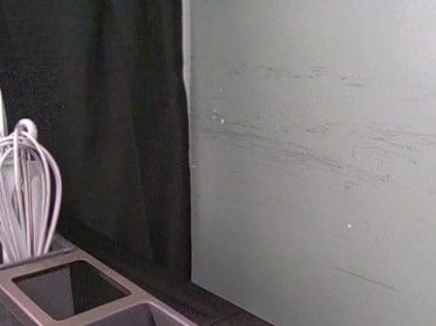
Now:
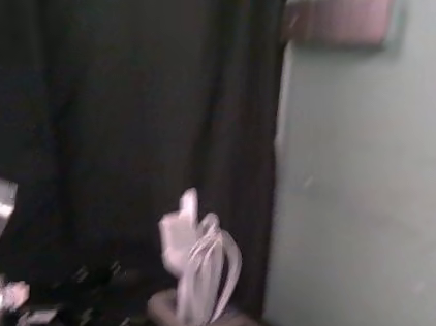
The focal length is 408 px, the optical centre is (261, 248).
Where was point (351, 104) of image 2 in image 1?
[258, 23]
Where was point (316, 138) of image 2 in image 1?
[225, 69]
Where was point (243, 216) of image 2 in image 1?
[154, 166]
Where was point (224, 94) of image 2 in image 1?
[111, 20]
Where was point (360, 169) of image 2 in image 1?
[274, 99]
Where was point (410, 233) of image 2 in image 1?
[333, 165]
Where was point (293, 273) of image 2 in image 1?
[218, 226]
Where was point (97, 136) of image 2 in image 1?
out of view
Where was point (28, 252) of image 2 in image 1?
out of view
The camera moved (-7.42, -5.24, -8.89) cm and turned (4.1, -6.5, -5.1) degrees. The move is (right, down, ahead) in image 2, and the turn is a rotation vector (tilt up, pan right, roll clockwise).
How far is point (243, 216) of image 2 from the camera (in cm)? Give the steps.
Same point in image 1: (154, 166)
Lens distortion: small
With the camera's turn undone = (154, 166) rotated by (-4.1, 6.5, 5.1) degrees = (209, 191)
Shift in x = 209 - 243 = -34 px
Pixels from centre = 209 - 261 = -52 px
Depth = (focal length * move right - pixels from centre * move ahead) / shift = (408 * (-7.42) - (-52) * (-8.89)) / (-34) = (-3027.36 - 462.28) / (-34) = -3489.64 / (-34) = 102.6 cm
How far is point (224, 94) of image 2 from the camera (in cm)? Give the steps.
Same point in image 1: (111, 20)
Lens distortion: small
With the camera's turn undone = (111, 20) rotated by (-4.1, 6.5, 5.1) degrees = (184, 54)
Shift in x = 184 - 224 = -40 px
Pixels from centre = 184 - 261 = -77 px
Depth = (focal length * move right - pixels from centre * move ahead) / shift = (408 * (-7.42) - (-77) * (-8.89)) / (-40) = (-3027.36 - 684.53) / (-40) = -3711.89 / (-40) = 92.8 cm
